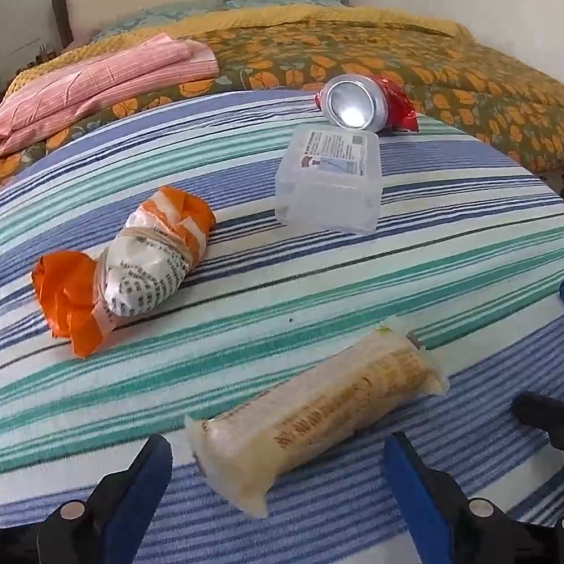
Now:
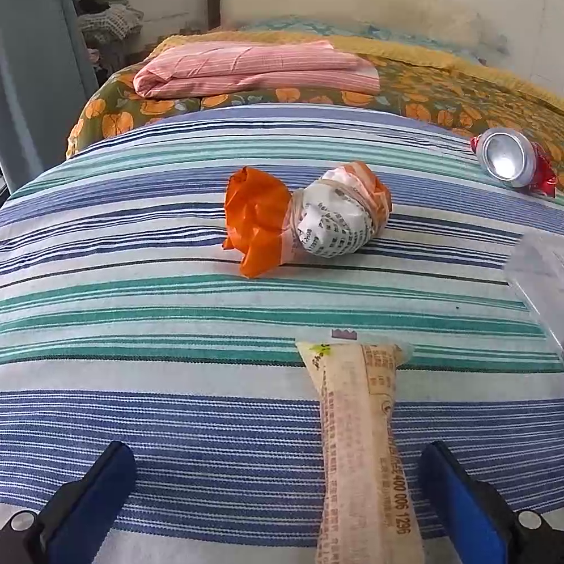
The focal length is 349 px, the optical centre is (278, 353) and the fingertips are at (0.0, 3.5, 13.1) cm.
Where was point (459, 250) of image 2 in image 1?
[300, 239]
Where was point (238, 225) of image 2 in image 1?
[54, 316]
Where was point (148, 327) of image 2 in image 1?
[19, 434]
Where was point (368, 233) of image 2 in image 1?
[179, 270]
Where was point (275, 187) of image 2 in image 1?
[78, 262]
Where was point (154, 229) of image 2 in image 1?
[8, 324]
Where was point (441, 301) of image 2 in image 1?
[273, 318]
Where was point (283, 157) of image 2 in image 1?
[114, 192]
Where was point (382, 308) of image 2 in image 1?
[207, 351]
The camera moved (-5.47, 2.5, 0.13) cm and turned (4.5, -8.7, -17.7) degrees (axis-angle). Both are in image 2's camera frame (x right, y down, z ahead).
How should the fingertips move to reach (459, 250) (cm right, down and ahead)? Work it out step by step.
Match in image 1: (300, 239)
Lens distortion: too large to triangulate
Depth by eye ≈ 18.6 cm
Right of the camera ≈ 11.1 cm
Down from the camera ≈ -6.3 cm
Offset = (right, down, depth) − fingertips = (11.1, -6.3, 18.6) − (0.0, 3.5, 13.1) = (11.1, -9.8, 5.5) cm
Between the fingers? no
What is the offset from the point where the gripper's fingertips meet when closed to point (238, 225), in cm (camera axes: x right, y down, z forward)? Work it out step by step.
Match in image 1: (54, 316)
Lens distortion: too large to triangulate
Depth by eye ≈ 15.1 cm
Right of the camera ≈ -1.8 cm
Down from the camera ≈ -5.9 cm
Offset = (right, down, depth) − fingertips = (-1.8, -5.9, 15.1) − (0.0, 3.5, 13.1) = (-1.8, -9.4, 2.0) cm
Between the fingers? no
